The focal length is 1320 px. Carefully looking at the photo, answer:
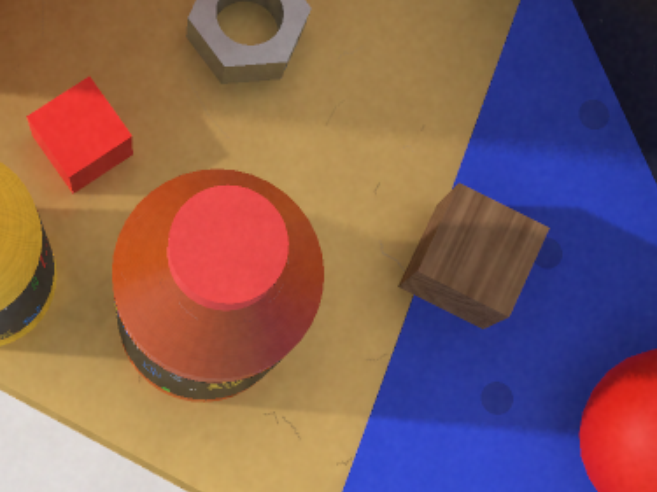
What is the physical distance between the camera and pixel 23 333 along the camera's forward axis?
17.74 inches

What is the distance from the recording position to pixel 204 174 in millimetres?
369

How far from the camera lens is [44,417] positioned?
1141 mm

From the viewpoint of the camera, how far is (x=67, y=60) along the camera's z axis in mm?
475

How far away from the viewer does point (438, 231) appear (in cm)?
44.5

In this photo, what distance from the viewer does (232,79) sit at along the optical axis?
47.8 cm

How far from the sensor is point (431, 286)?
0.452 metres

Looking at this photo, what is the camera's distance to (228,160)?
0.477 metres
